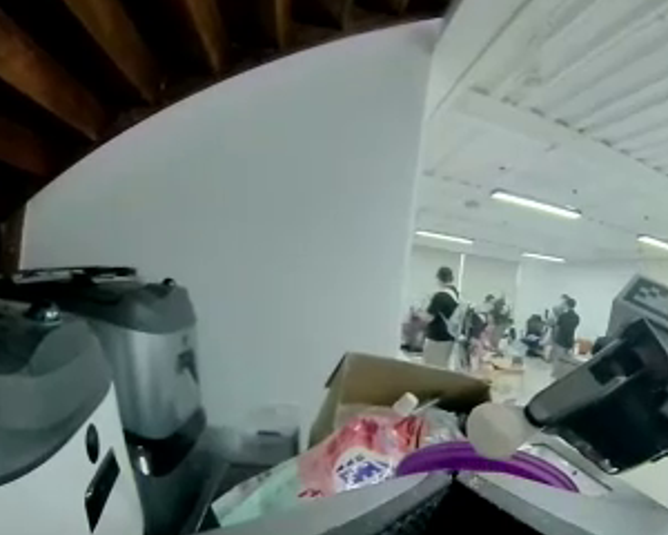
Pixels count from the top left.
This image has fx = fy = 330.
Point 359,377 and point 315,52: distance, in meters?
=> 1.380 meters or so.
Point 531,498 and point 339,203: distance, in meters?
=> 1.469 meters or so.
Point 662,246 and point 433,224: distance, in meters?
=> 3.526 meters or so.
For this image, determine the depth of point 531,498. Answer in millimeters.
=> The depth is 70 millimeters.
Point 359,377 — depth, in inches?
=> Around 40.6 inches.
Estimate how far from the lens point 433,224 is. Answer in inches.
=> 195.4 inches, roughly.
